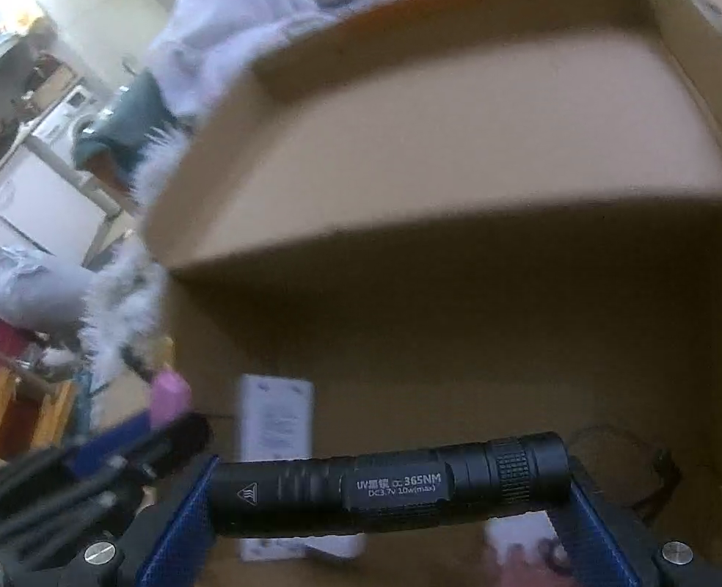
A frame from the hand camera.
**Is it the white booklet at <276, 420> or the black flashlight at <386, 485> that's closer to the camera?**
the black flashlight

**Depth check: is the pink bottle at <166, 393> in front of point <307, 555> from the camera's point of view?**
yes

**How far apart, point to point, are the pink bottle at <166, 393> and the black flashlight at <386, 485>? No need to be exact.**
13 cm

